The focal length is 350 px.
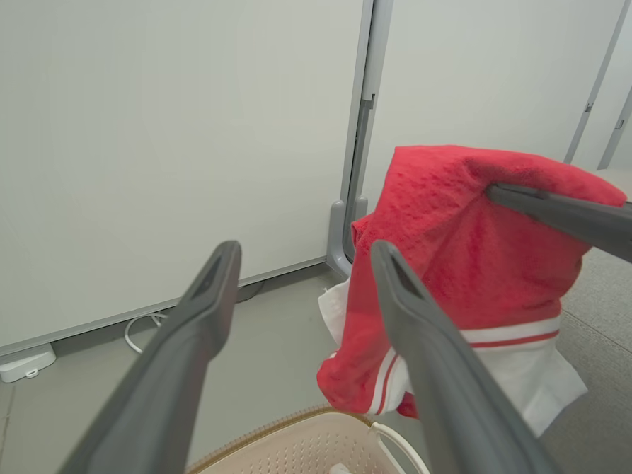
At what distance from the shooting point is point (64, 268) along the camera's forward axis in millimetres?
622

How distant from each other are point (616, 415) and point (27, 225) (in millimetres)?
844

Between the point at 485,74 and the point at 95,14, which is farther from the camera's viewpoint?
the point at 485,74

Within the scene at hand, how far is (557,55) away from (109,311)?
1.443m

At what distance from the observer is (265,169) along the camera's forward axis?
74.6 centimetres

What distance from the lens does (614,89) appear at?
1219 millimetres

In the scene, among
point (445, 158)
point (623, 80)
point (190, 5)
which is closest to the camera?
point (445, 158)

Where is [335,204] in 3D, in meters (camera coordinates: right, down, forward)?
(0.053, -0.084, 0.898)

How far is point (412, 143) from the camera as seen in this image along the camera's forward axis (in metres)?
0.935

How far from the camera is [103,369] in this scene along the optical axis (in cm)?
69.2

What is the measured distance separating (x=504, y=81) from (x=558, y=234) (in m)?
1.025

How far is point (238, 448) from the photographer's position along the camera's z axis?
433mm

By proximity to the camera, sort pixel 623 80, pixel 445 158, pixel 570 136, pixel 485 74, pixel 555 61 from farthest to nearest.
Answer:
pixel 570 136 > pixel 623 80 > pixel 555 61 > pixel 485 74 > pixel 445 158

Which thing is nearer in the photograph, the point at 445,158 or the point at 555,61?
the point at 445,158

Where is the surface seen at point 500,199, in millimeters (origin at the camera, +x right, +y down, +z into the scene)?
(100, -21, 186)

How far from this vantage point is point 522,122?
3.719 feet

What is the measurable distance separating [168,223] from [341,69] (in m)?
0.485

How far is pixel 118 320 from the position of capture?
0.723 m

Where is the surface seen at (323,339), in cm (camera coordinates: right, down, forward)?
(1.9, 23.6, 80.8)

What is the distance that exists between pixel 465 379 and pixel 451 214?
0.147m

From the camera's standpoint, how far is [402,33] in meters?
0.757

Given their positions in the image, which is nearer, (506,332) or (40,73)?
(506,332)

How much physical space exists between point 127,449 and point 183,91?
2.103 ft
